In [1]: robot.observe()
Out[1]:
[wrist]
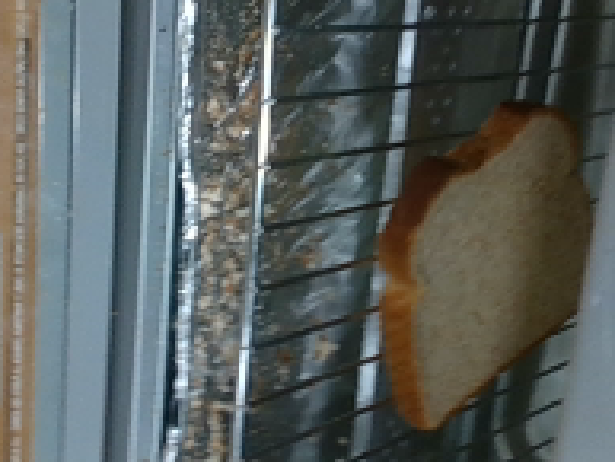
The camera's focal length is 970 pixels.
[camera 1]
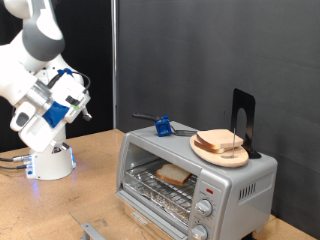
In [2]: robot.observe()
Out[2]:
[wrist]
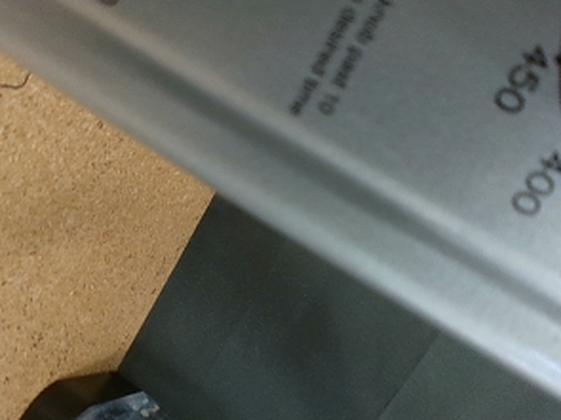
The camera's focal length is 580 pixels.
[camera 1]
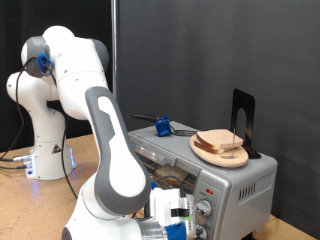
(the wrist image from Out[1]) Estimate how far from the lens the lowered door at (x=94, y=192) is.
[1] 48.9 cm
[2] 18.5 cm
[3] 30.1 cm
3
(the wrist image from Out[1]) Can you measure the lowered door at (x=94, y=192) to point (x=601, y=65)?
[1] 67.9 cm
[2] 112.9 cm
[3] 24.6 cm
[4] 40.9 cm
3
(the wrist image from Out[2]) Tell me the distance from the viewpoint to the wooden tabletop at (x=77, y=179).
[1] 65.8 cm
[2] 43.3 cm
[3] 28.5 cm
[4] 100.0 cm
3
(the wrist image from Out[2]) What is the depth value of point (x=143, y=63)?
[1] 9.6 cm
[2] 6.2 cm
2
